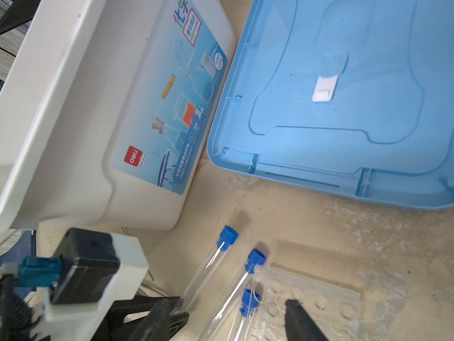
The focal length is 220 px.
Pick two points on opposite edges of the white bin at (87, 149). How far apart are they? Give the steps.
Physical size: about 26.6 cm
Edges: (1, 89), (198, 156)
Size in pixels = sqrt((198 - 1)^2 + (156 - 89)^2) = 208 px
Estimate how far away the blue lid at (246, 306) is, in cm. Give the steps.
Physical size: about 2.3 cm
Edges: (242, 315), (254, 292)
Size in pixels = sqrt((254 - 242)^2 + (315 - 292)^2) = 26 px
Distance from the camera = focal length * physical size / size in pixels = 220 * 2.3 / 26 = 19.5 cm
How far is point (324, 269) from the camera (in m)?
0.184
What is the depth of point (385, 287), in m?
0.160
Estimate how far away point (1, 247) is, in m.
0.606
